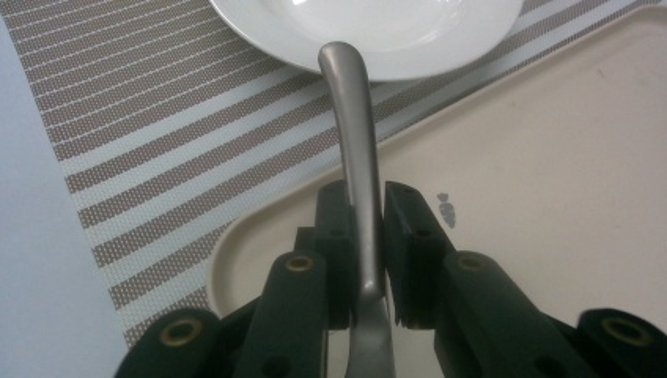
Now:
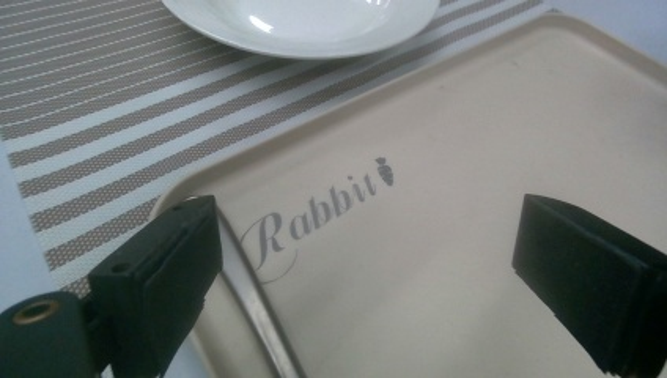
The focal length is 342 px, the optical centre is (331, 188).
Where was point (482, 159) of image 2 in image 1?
[553, 197]
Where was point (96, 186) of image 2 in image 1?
[152, 216]
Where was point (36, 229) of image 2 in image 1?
[99, 264]
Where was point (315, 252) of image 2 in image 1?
hidden
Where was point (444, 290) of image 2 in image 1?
hidden
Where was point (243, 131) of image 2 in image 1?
[296, 154]
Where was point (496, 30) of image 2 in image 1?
[579, 24]
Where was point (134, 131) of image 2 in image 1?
[185, 152]
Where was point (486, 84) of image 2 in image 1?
[564, 100]
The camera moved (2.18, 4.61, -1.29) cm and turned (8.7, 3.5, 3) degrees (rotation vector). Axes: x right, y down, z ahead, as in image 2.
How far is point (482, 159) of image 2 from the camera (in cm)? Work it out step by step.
Same point in image 1: (553, 197)
Lens distortion: small
Corrected for the turn = (553, 197) rotated by (-8.7, -3.5, -3) degrees = (528, 237)
Disparity in y = 237 − 159 = 78 px
Pixels from centre = 237 − 188 = 49 px
Depth = (focal length × move down − pixels from centre × move ahead) ÷ disparity = (342 × 4.61 − 49 × (-1.29)) ÷ 78 = (1576.62 − (-63.21)) ÷ 78 = 1639.83 ÷ 78 = 21.0 cm
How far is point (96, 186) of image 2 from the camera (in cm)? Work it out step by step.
Same point in image 1: (152, 216)
Lens distortion: small
Corrected for the turn = (152, 216) rotated by (-8.7, -3.5, -3) degrees = (122, 282)
Disparity in y = 282 − 186 = 96 px
Pixels from centre = 282 − 188 = 94 px
Depth = (focal length × move down − pixels from centre × move ahead) ÷ disparity = (342 × 4.61 − 94 × (-1.29)) ÷ 96 = (1576.62 − (-121.26)) ÷ 96 = 1697.88 ÷ 96 = 17.7 cm
